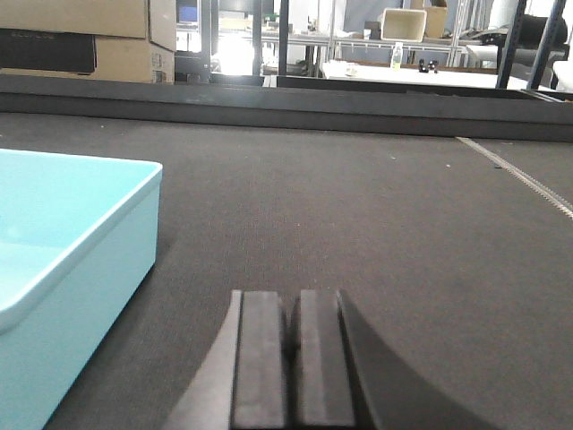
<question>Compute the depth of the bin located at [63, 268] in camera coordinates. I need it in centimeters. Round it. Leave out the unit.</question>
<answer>26</answer>
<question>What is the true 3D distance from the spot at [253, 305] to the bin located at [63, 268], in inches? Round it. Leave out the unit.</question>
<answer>8</answer>
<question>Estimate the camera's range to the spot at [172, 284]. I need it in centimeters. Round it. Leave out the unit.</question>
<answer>42</answer>
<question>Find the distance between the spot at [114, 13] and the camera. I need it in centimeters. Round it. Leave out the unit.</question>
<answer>93</answer>
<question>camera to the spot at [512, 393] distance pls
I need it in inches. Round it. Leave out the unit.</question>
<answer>13</answer>
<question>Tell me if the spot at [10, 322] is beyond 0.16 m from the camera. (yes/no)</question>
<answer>yes</answer>
